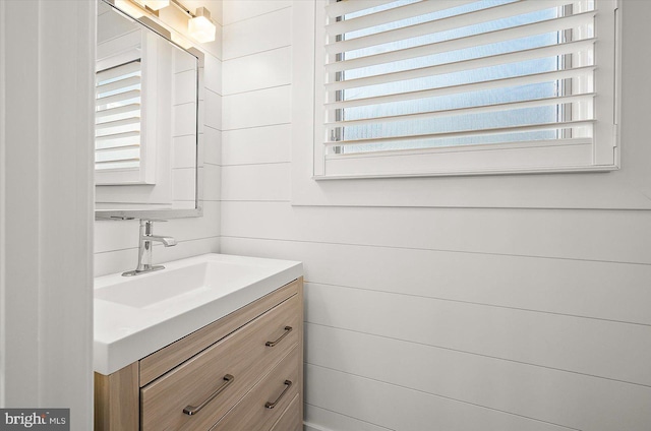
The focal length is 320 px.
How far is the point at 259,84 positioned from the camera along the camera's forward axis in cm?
136

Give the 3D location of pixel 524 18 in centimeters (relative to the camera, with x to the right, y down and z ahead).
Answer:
(63, -62, 102)

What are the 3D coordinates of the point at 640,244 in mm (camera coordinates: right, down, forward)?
(852, 78, 872)

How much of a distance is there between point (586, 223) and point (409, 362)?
0.70 m

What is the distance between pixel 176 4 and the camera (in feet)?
3.92

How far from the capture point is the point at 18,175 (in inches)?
11.9

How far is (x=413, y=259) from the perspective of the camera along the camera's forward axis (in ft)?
3.66

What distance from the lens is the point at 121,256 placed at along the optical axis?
3.45 feet

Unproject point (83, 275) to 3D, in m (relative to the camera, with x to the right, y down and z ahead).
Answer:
(-0.27, 0.07, 0.36)

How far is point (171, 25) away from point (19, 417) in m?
1.31

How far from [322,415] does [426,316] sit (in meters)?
0.59

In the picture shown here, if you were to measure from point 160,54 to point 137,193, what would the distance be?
51 centimetres

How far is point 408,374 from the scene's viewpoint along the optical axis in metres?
1.14

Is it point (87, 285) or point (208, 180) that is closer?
point (87, 285)

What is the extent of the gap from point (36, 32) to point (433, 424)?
137 cm

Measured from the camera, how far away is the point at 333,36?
1.23 meters

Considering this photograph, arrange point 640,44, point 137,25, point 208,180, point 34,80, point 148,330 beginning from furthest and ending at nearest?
point 208,180 → point 137,25 → point 640,44 → point 148,330 → point 34,80

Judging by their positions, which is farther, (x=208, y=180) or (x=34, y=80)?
(x=208, y=180)

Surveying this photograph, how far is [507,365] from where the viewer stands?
101 centimetres

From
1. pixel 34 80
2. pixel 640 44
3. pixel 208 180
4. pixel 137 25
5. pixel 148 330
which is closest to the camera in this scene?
pixel 34 80

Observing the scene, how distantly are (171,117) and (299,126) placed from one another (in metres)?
0.48

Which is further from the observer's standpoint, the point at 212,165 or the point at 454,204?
the point at 212,165

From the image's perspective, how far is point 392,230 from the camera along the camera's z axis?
1140mm
